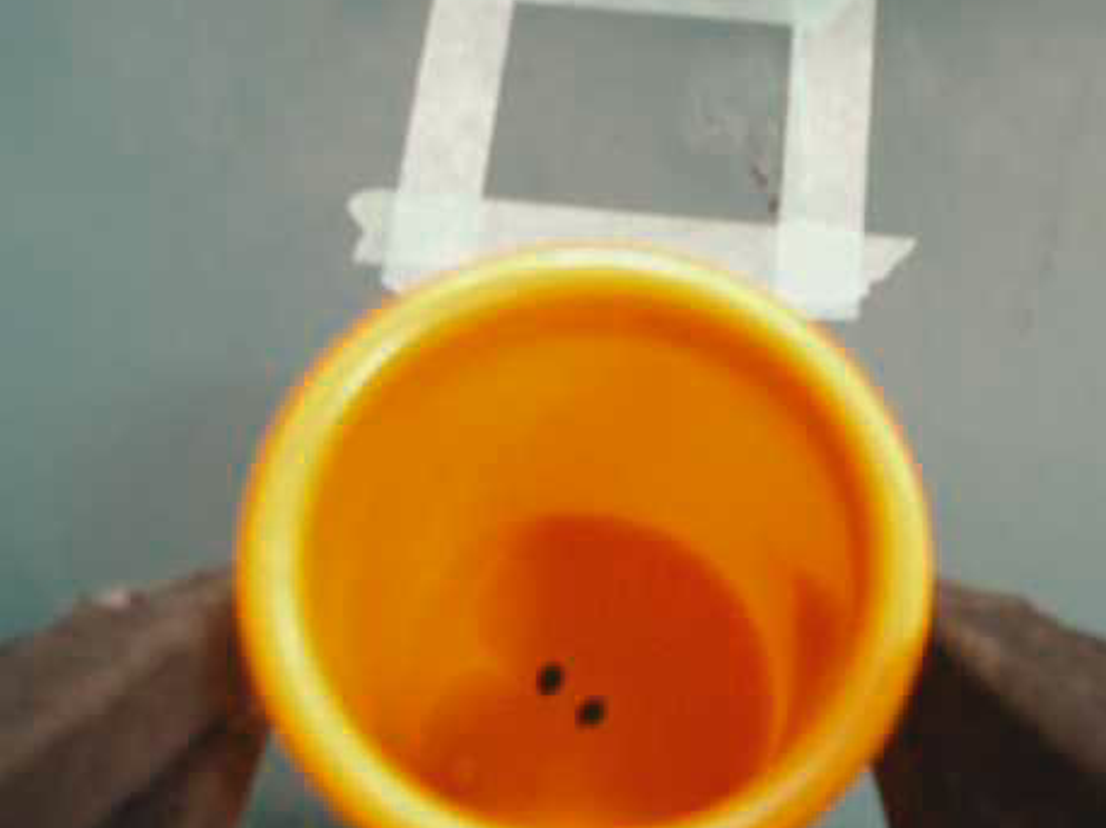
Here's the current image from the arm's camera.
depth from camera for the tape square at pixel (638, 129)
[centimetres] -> About 20.6 cm.
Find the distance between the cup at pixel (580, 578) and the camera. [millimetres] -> About 159 mm.
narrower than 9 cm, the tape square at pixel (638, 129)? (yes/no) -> yes
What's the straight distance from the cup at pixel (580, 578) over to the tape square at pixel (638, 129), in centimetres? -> It comes to 7.6 cm.
